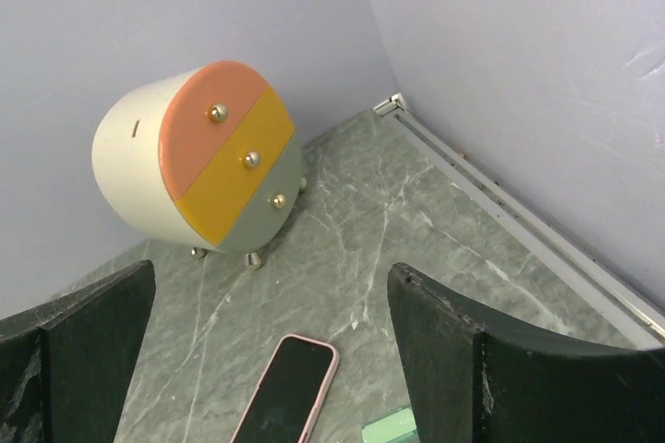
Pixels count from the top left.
Question: to reach the pink case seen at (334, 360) do the jaws go right?
Options: No | Yes
Answer: Yes

Question: How far away from the viewer does the pink case sit?
Options: 41.4 centimetres | 24.9 centimetres
Answer: 41.4 centimetres

Question: In which direction and by how much should the end effector translate sideways to align with the phone in cm?
Answer: 0.5 centimetres right

Question: What is the forward (approach-axis) distance from the jaw tips to the phone?
Options: 3.7 centimetres | 6.7 centimetres
Answer: 3.7 centimetres

